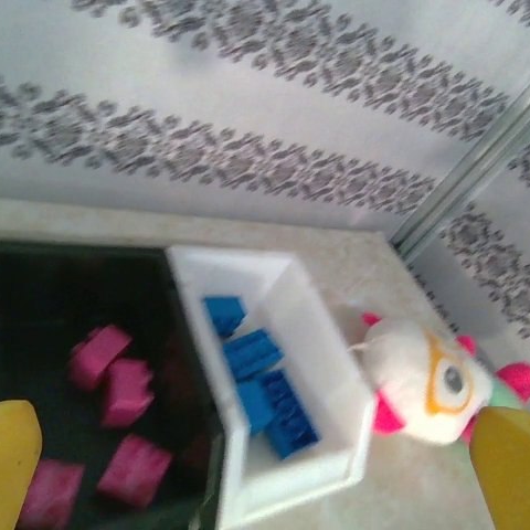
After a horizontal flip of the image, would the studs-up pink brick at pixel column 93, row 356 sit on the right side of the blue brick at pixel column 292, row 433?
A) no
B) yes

B

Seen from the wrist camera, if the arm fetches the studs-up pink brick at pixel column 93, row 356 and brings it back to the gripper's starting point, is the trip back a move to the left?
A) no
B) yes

A

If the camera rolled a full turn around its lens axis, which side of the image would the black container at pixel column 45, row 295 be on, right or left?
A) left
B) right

A

